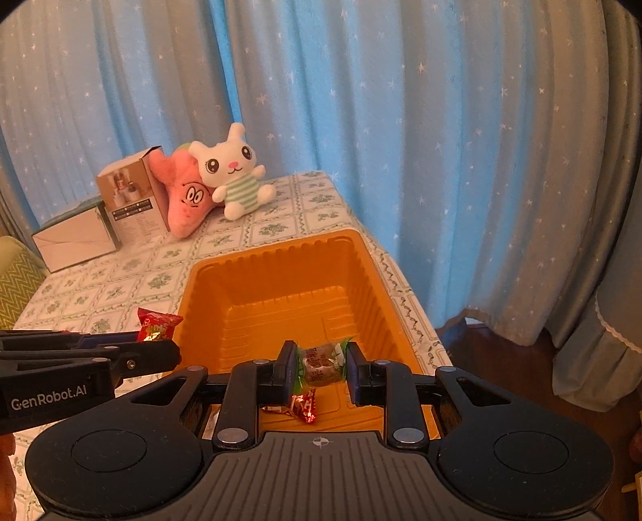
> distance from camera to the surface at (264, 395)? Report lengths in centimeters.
8.9 cm
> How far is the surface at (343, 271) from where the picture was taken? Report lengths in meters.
0.379 m
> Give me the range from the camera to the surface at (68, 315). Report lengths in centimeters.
43.2 cm
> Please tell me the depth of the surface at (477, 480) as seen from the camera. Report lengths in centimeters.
4.0 cm
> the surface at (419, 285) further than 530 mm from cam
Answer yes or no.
Yes
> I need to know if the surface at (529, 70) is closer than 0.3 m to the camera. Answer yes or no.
No
